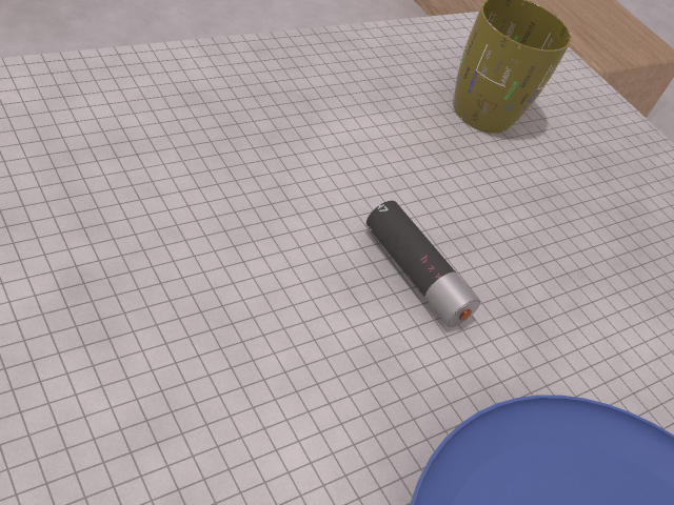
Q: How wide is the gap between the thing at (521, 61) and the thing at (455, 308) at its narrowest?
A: ~4.1 in
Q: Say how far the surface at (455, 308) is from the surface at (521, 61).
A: ~6.1 in
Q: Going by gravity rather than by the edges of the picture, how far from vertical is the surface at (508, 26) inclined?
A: ~2°
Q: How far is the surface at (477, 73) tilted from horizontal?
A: ~85°
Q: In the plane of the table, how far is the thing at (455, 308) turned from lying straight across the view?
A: ~56°
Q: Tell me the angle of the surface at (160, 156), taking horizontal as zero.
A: ~0°
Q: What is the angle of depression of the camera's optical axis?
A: ~45°
